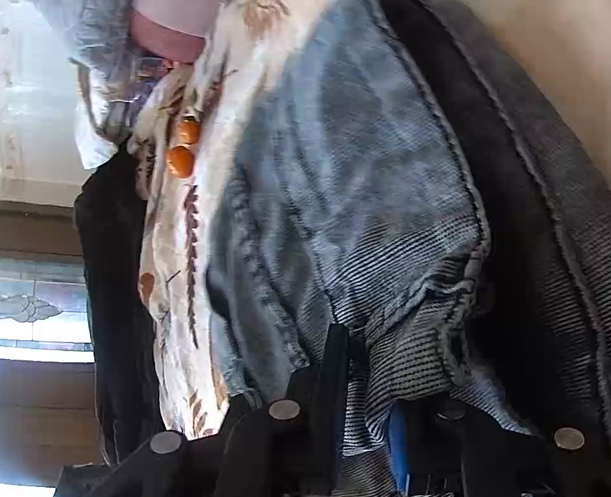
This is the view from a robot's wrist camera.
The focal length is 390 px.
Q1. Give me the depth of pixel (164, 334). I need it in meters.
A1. 0.58

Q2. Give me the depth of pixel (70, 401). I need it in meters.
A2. 1.00

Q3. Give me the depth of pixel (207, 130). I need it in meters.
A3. 0.47

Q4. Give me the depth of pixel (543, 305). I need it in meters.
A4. 0.09

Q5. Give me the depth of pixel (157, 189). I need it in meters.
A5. 0.66

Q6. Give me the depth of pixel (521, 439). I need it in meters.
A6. 0.07

